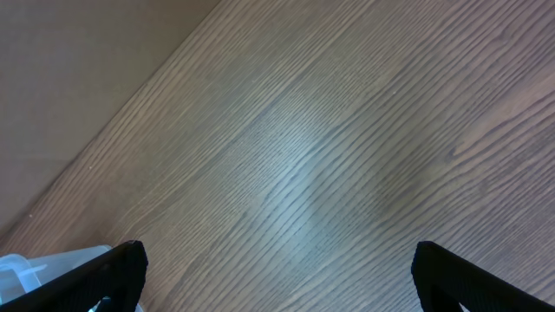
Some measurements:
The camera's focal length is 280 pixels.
### Is the spot at pixel (403, 33) farther from the camera than the spot at pixel (130, 187), or is it the other way around?
the spot at pixel (130, 187)

### Please determine how far apart the spot at pixel (130, 187) and the spot at pixel (325, 247) are. I need it in centimeters. A rough figure will do.
30 centimeters

### Quick one: depth of the spot at pixel (301, 106), in centimeters? A rough figure will do.
38 centimeters

### Where along the depth axis is the spot at pixel (484, 86), counting from the camera, in centimeters? A rough figure will do.
33 centimeters

### From the camera, how far is the spot at pixel (93, 57), in centimeters? A rough figure will do.
34 centimeters

### How much distance separates the camera from the spot at pixel (473, 24), in centimeters? A rough figure will do.
34 centimeters

### What is the depth value of the spot at pixel (325, 247), in centimeters? A rough figure will do.
36 centimeters

